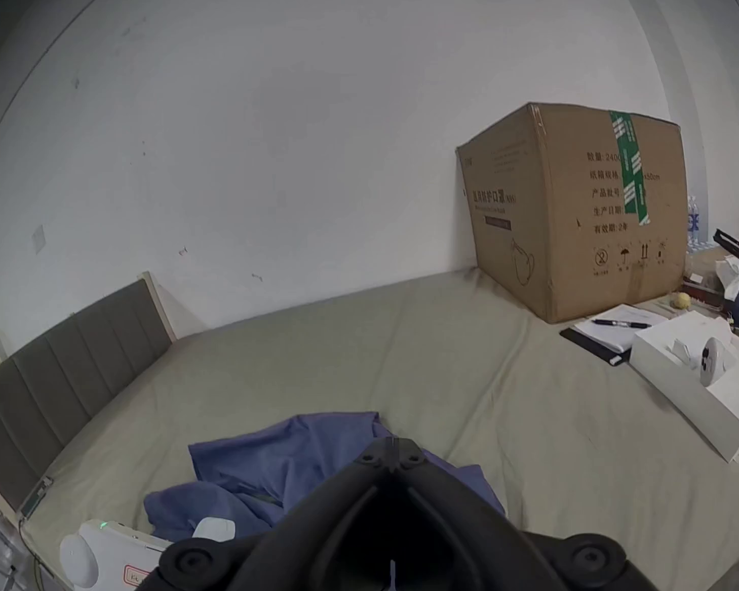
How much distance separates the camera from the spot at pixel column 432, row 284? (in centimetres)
Its depth is about 104.6 centimetres.
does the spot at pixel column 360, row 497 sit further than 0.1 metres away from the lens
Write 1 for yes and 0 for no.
0
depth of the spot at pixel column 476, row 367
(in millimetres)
502 millimetres or so.
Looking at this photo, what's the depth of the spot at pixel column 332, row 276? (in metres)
Approximately 1.188 metres.
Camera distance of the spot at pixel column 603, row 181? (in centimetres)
The depth is 46.4 centimetres.
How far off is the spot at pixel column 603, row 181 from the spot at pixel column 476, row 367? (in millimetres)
About 502 millimetres.
